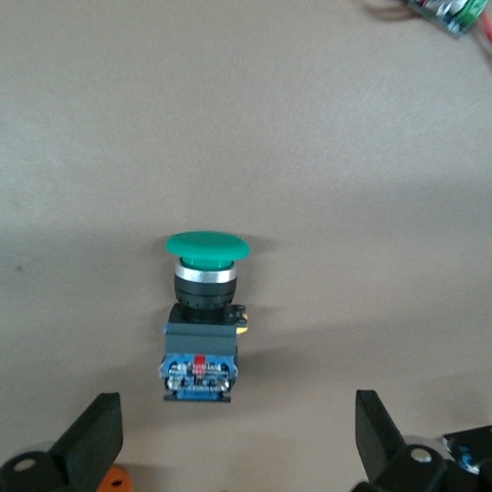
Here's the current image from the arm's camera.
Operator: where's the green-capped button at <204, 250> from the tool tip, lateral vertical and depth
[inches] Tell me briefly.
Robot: About 0.7 in left, 2.4 in up and 0.8 in forward.
